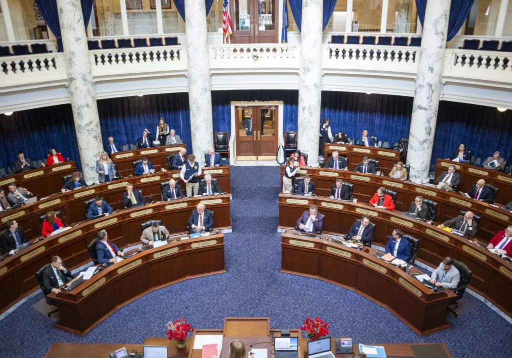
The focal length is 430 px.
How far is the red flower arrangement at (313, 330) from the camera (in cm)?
534.0
